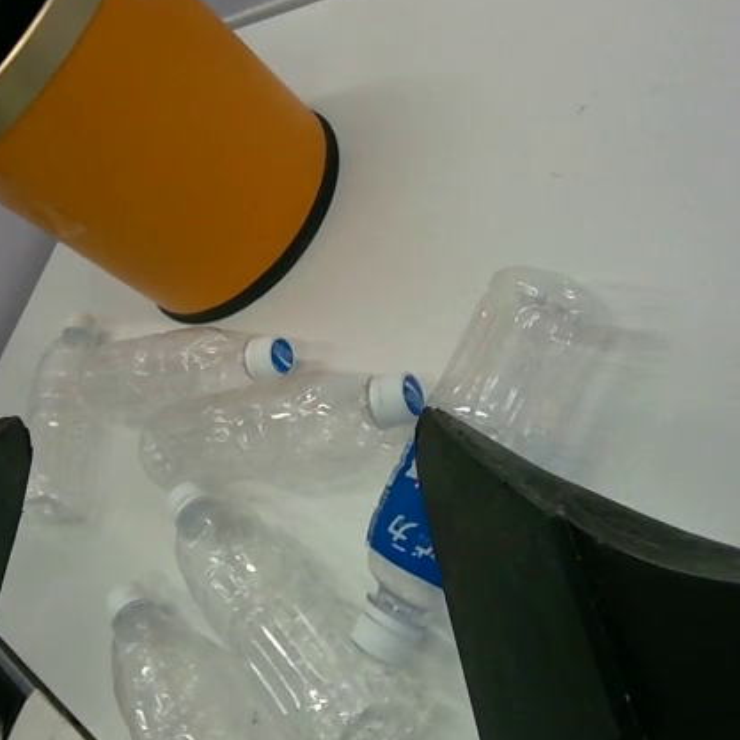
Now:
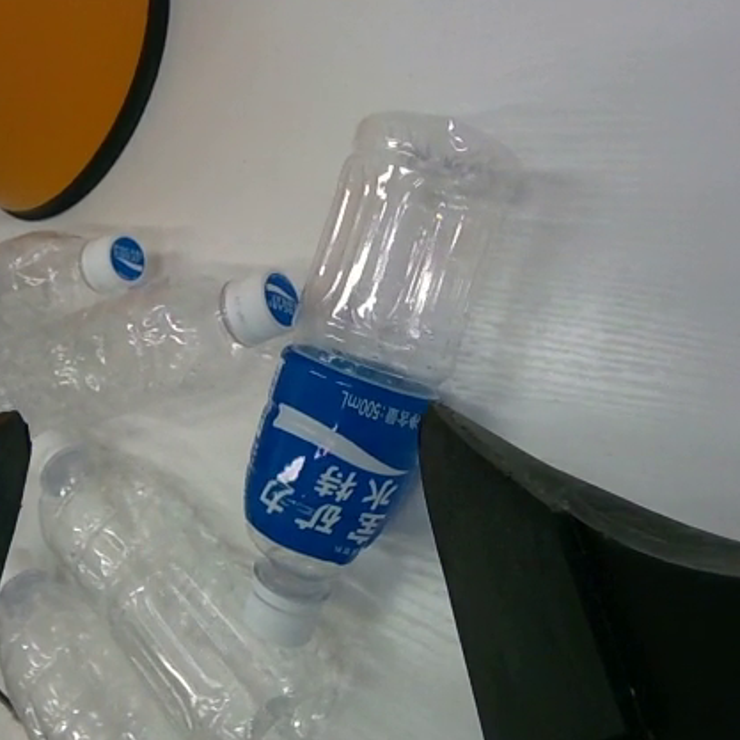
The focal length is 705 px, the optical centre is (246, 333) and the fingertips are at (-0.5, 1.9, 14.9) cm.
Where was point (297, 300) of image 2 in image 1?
[423, 399]
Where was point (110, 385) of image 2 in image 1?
[259, 446]
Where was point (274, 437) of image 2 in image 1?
[405, 484]
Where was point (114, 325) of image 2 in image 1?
[273, 398]
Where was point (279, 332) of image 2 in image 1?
[408, 420]
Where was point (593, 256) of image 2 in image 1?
[663, 392]
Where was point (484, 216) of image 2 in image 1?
[582, 353]
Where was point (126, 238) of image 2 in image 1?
[283, 340]
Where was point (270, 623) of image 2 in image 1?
[377, 640]
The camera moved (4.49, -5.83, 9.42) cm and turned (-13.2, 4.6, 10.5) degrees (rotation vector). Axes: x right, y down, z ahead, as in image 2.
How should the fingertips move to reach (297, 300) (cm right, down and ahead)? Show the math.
In image 1: (423, 399)
Lens distortion: small
Corrected for the turn = (423, 399) rotated by (13.2, -4.6, -10.5) degrees = (360, 209)
Shift in y = 209 - 300 = -91 px
Pixels from centre = 209 - 333 = -124 px
Depth = (focal length * move down - pixels from centre * move ahead) / shift = (705 * (-5.83) - (-124) * 9.42) / (-91) = (-4110.15 - (-1168.08)) / (-91) = -2942.07 / (-91) = 32.3 cm
Right of the camera = (x - centre x) * depth / focal length = (297 - 246) * 32.3 / 705 = 2.3 cm
Down from the camera = (y - centre y) * depth / focal length = (300 - 333) * 32.3 / 705 = -1.5 cm
From the fingertips = (right, down, depth) - fingertips = (2.3, -1.5, 32.3) - (-0.5, 1.9, 14.9) = (2.8, -3.4, 17.4) cm
Between the fingers? no
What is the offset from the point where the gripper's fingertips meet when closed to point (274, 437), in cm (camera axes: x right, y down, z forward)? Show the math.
In image 1: (405, 484)
Lens distortion: small
Corrected for the turn = (405, 484) rotated by (13.2, -4.6, -10.5) degrees = (354, 294)
Shift in y = 294 - 437 = -143 px
Pixels from centre = 294 - 333 = -39 px
Depth = (focal length * move down - pixels from centre * move ahead) / shift = (705 * (-5.83) - (-39) * 9.42) / (-143) = (-4110.15 - (-367.38)) / (-143) = -3742.77 / (-143) = 26.2 cm
Right of the camera = (x - centre x) * depth / focal length = (274 - 246) * 26.2 / 705 = 1.0 cm
Down from the camera = (y - centre y) * depth / focal length = (437 - 333) * 26.2 / 705 = 3.9 cm
From the fingertips = (right, down, depth) - fingertips = (1.0, 3.9, 26.2) - (-0.5, 1.9, 14.9) = (1.5, 2.0, 11.3) cm
Between the fingers? no
